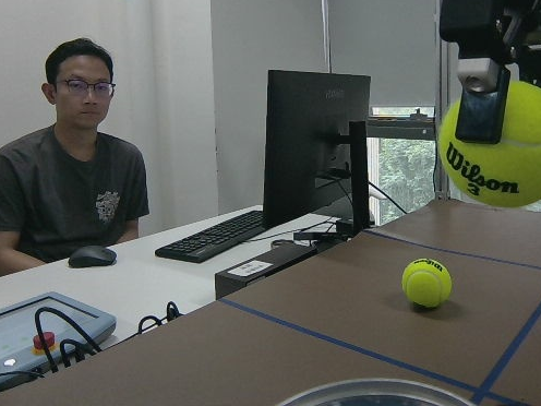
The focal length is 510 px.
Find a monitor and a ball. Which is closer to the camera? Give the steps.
Monitor: at (316, 159), depth ≈ 115.6 cm
Ball: at (428, 283), depth ≈ 69.1 cm
Comparison: 69.1 < 115.6
Answer: ball
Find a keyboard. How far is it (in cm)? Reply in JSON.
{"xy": [200, 247], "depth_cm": 125.8}
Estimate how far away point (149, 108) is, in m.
2.40
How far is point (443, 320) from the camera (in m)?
0.67
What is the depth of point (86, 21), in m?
2.23
